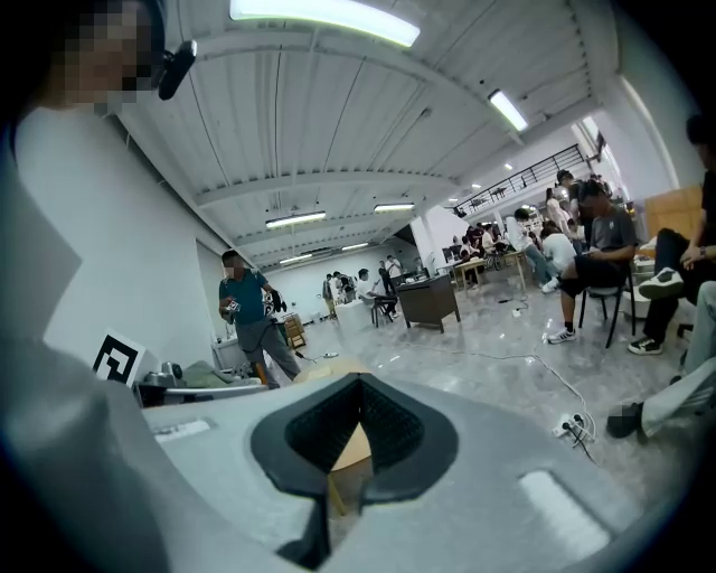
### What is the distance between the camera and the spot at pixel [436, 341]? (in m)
The spot at pixel [436, 341] sits about 1.96 m away.

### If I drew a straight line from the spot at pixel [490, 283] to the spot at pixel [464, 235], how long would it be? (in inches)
That's roughly 67 in.

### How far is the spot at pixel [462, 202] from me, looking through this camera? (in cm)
It's 420 cm away.

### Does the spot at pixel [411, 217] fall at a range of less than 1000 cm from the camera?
yes

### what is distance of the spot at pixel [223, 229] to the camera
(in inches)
I'd estimate 112 in.

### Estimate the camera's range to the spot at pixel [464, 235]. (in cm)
About 441 cm from the camera.

